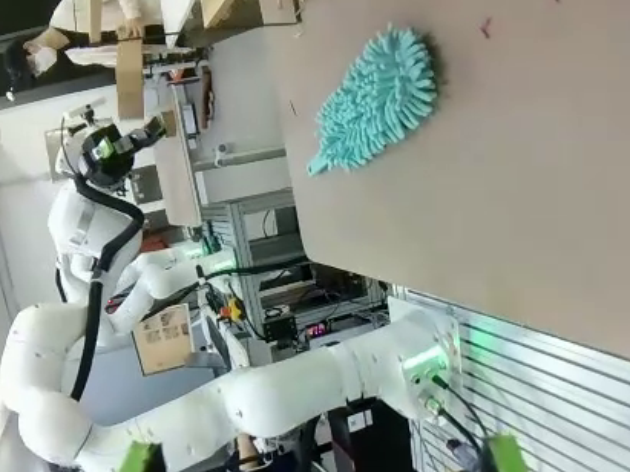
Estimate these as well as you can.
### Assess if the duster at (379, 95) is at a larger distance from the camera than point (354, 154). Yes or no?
No

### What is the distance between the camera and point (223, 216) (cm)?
235.2 cm

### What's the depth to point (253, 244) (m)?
2.490 m

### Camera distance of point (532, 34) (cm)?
44.0 cm

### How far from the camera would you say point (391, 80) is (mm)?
586 mm

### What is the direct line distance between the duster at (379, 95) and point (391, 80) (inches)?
2.2 in

